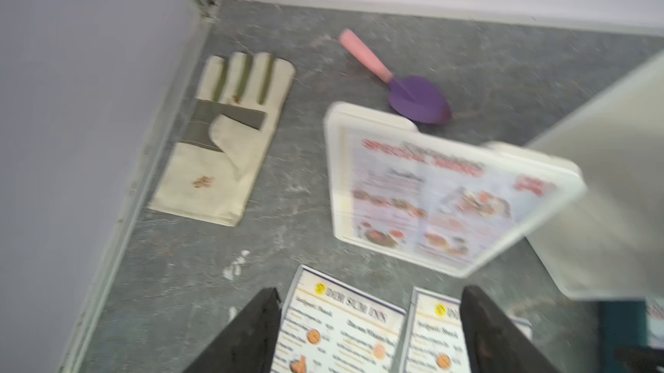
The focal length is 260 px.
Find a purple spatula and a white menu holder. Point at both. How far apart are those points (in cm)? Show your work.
Purple spatula: pixel (416, 98), depth: about 41.0 cm
White menu holder: pixel (437, 202), depth: about 21.6 cm
Offset in the image plane: about 12.1 cm
Depth offset = 41.0 - 21.6 = 19.4 cm
Distance = sqrt(offset in the image plane^2 + depth offset^2) = sqrt(12.1^2 + 19.4^2) = 22.9 cm
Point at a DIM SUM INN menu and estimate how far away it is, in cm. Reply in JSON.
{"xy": [339, 335], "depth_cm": 31.4}
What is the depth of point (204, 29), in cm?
47.5
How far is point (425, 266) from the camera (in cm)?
33.8
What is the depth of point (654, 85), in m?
0.203
